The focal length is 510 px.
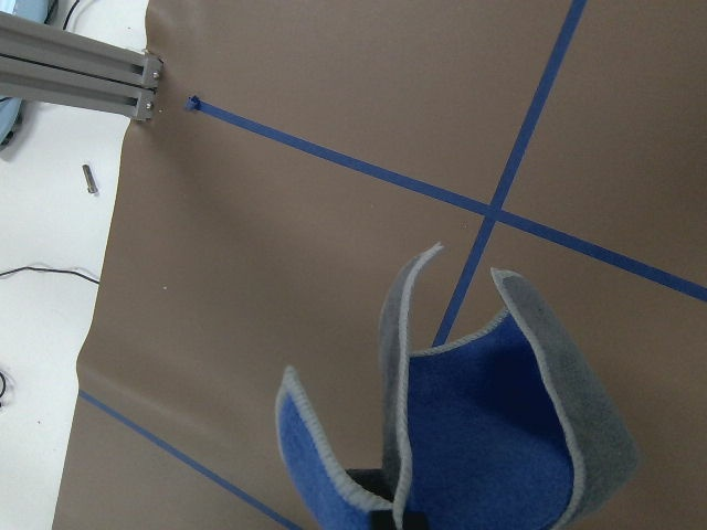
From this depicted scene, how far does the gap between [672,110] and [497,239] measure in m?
0.159

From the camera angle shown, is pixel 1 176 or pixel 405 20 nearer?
pixel 405 20

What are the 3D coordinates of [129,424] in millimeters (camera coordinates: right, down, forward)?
(-281, 202, 638)

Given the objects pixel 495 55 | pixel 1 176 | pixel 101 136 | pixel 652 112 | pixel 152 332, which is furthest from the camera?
pixel 1 176

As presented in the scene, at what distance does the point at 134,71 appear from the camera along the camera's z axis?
512mm

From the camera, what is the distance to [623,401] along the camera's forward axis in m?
0.421

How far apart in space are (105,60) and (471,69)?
1.099 feet

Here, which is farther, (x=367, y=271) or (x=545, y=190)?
(x=367, y=271)

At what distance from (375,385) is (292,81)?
307 mm

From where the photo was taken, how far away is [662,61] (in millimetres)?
377

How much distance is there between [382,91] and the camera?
0.458 meters

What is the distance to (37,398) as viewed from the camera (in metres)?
0.856

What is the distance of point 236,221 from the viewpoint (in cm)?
53.5

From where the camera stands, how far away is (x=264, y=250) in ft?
1.733

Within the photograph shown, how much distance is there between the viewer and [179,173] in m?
0.554

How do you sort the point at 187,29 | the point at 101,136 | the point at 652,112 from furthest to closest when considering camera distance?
1. the point at 101,136
2. the point at 187,29
3. the point at 652,112

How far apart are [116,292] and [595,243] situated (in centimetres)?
52.4

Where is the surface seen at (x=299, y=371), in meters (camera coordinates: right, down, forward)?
(-0.058, 0.113, 0.535)

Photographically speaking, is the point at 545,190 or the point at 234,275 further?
the point at 234,275

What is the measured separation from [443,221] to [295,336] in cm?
19.5

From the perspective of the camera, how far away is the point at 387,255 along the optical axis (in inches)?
18.86

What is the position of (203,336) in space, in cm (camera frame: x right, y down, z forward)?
(-17.0, 8.2, 57.4)

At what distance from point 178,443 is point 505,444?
489 millimetres
